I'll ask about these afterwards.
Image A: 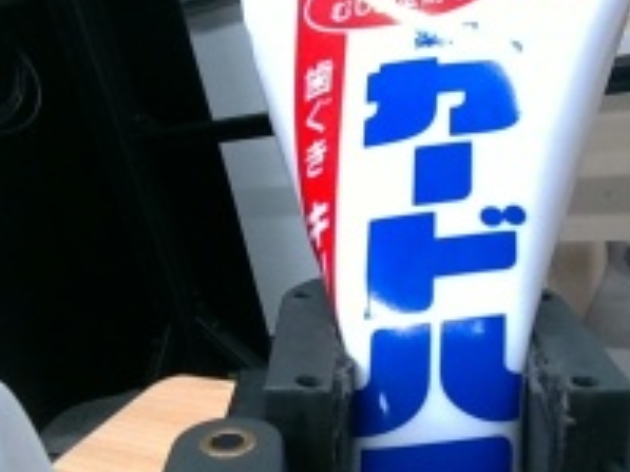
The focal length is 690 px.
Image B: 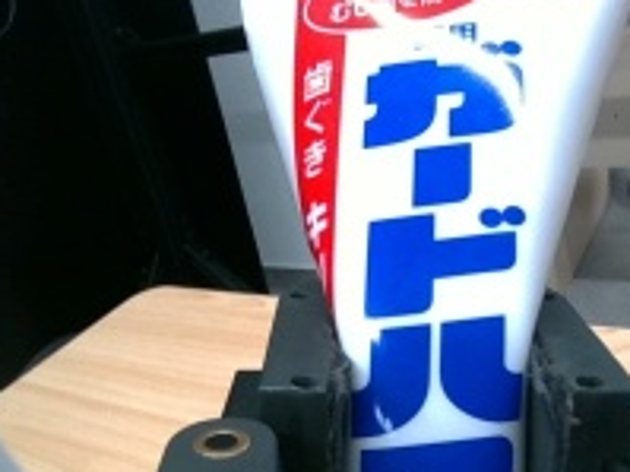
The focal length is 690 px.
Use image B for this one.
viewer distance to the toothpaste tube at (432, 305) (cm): 8.2
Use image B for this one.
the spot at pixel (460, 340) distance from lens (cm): 8.1
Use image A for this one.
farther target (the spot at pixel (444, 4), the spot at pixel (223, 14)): spot at pixel (223, 14)
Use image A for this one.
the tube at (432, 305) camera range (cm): 8.2
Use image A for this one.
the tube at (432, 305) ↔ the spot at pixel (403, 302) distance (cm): 0.3
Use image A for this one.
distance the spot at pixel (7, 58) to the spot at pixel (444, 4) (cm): 137.1
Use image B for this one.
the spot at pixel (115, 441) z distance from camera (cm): 38.9
